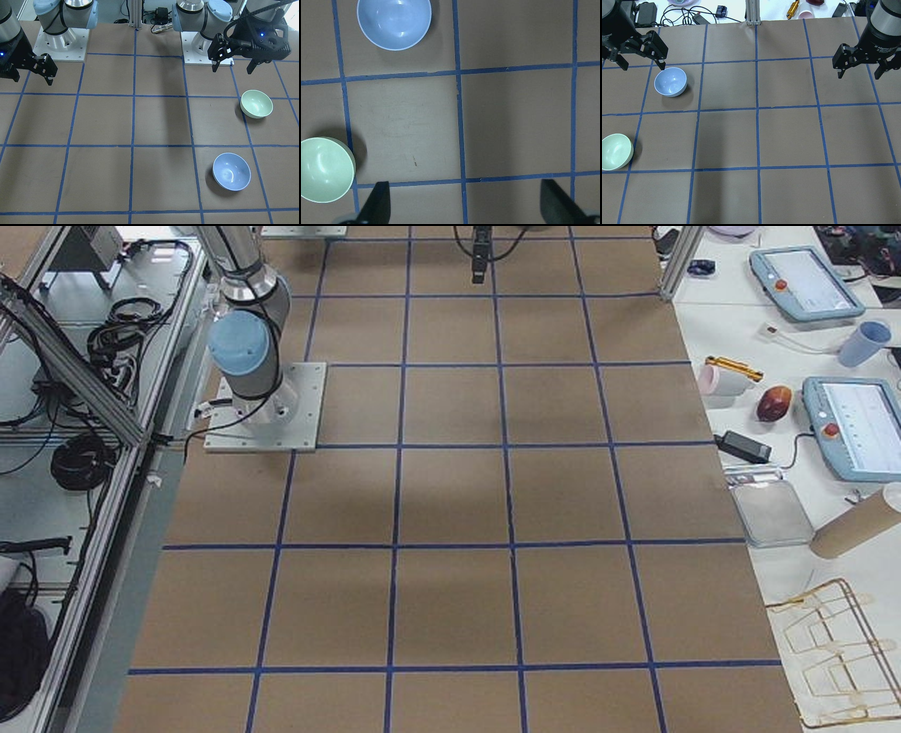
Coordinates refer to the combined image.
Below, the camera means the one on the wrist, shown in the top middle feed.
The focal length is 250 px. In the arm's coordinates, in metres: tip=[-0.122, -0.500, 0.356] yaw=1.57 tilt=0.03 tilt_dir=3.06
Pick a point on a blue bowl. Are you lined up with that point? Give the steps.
Blue bowl: at (393, 12)
Spot straight below the gripper: (450, 109)
Offset right in the picture ≈ -0.110 m
Offset up in the picture ≈ 0.200 m
Picture right, in the arm's axes = (cos(yaw), sin(yaw)) = (cos(1.57), sin(1.57)) = (0.001, 1.000)
Picture up, in the arm's axes = (-sin(yaw), cos(yaw)) = (-1.000, 0.001)
Move = offset right × picture right + offset up × picture up = -0.110 × (0.001, 1.000) + 0.200 × (-1.000, 0.001) = (-0.200, -0.110) m
New position = tip + move = (-0.122, -0.500) + (-0.200, -0.110) = (-0.322, -0.610) m
Length of the move = √((-0.200)² + (-0.110)²) = 0.228 m
Lined up (within 0.02 m)? 0.228 ≥ 0.02, so no
